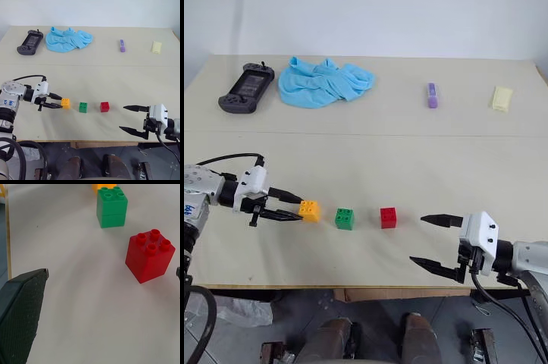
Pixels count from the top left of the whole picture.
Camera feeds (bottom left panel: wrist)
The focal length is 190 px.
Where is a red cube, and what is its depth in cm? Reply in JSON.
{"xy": [150, 256], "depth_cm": 16.9}
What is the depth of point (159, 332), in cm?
15.6
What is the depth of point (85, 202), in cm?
28.9
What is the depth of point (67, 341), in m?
0.151
